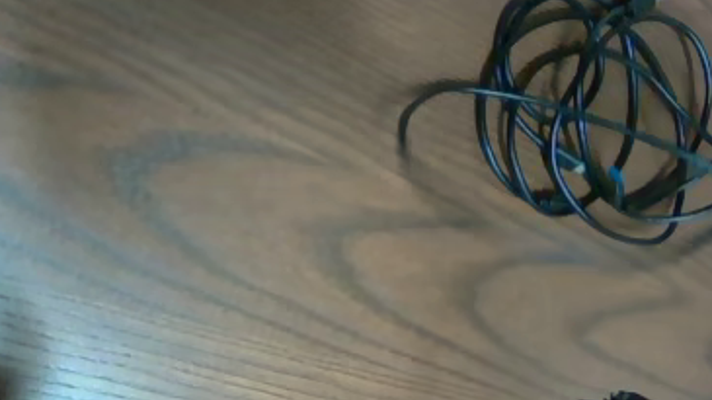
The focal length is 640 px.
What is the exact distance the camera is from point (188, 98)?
294 millimetres

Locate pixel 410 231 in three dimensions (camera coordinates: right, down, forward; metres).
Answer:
(0.029, 0.017, 0.357)

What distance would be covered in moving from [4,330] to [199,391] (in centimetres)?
9.6

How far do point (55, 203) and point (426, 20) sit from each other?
0.215m

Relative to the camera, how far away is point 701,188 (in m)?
0.470

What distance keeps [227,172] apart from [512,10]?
19.5 centimetres

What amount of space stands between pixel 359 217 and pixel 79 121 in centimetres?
15.0

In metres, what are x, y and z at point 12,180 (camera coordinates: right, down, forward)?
(-0.149, -0.009, 0.260)

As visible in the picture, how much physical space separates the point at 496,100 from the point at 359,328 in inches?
6.05

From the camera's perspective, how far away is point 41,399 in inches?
10.69

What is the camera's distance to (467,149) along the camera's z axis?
37.1 cm

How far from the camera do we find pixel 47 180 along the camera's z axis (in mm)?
267

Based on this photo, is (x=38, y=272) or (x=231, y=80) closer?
(x=38, y=272)

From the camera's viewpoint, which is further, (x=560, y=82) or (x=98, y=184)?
(x=560, y=82)

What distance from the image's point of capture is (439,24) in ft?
1.171

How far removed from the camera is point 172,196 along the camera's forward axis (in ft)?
0.962

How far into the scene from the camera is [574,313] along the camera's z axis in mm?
421

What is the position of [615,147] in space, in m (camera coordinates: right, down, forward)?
(0.166, -0.034, 0.427)

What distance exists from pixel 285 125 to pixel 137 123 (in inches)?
2.89

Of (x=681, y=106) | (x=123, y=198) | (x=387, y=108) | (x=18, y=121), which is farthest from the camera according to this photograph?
(x=681, y=106)

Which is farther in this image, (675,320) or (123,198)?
(675,320)

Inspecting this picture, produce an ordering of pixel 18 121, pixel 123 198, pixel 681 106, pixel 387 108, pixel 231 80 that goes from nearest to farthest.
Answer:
pixel 18 121 → pixel 123 198 → pixel 231 80 → pixel 387 108 → pixel 681 106

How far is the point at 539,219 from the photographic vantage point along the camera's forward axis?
40.1cm
